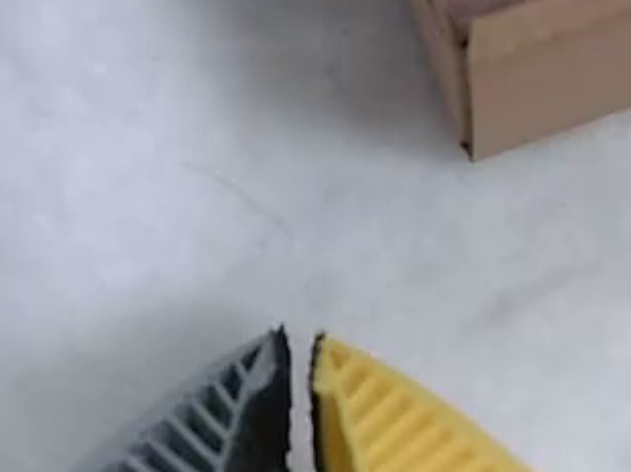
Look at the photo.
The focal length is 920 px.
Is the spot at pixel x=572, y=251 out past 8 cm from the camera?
yes
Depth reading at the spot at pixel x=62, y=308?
18.8 cm
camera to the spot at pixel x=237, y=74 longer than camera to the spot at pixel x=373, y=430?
yes
